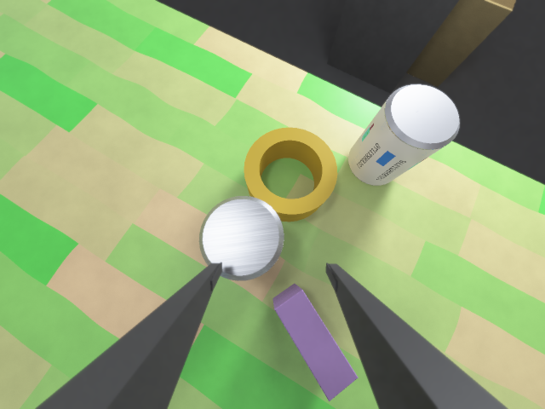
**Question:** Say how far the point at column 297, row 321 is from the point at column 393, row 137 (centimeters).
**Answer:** ~20 cm

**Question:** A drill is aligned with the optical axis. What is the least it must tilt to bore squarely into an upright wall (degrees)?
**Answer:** ~75 degrees

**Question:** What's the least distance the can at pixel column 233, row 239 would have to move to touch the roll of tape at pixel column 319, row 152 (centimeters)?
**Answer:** ~1 cm

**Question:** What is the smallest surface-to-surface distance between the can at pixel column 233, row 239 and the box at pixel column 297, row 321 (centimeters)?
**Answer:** ~3 cm

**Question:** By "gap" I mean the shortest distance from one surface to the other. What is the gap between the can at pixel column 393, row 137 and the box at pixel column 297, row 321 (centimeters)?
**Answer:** ~17 cm

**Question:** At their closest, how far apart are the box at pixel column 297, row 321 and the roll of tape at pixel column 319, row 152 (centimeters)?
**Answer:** ~8 cm

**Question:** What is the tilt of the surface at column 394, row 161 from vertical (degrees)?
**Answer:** ~0 degrees

